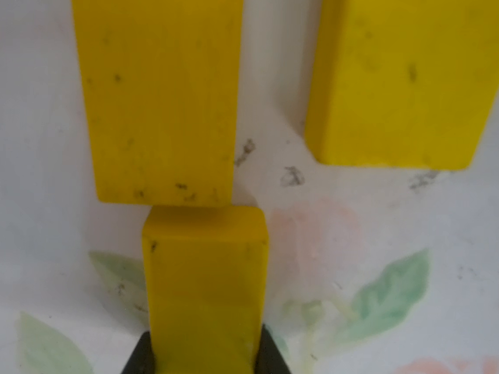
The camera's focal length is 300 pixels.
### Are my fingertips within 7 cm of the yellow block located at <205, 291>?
yes

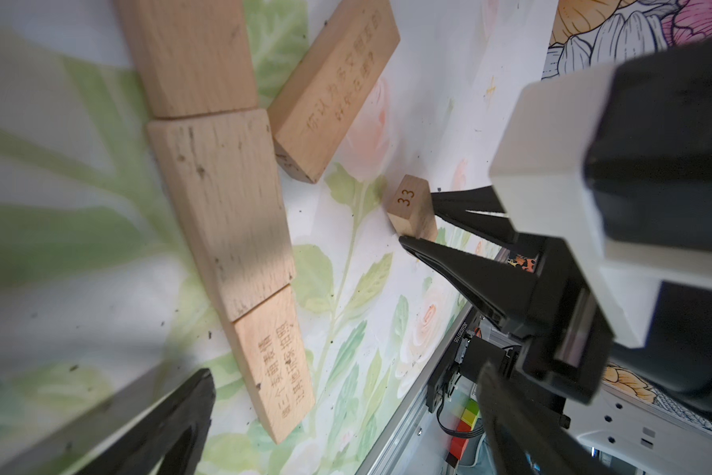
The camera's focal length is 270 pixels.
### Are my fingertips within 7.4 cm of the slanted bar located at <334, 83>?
no

